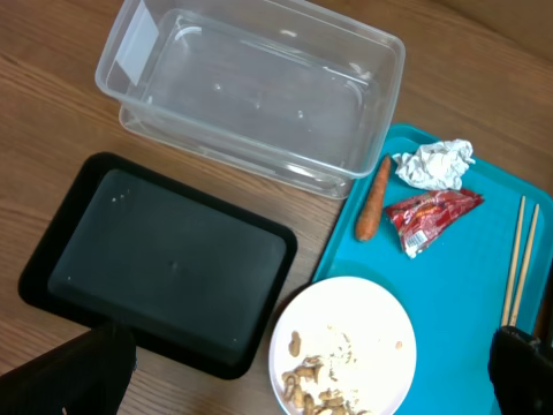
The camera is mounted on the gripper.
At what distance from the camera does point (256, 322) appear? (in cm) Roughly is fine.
47 cm

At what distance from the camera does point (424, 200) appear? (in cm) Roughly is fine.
48 cm

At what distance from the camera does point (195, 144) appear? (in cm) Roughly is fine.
50 cm

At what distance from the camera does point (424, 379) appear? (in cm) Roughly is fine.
47 cm

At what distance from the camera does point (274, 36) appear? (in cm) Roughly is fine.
52 cm

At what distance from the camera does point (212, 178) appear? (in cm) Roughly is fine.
50 cm

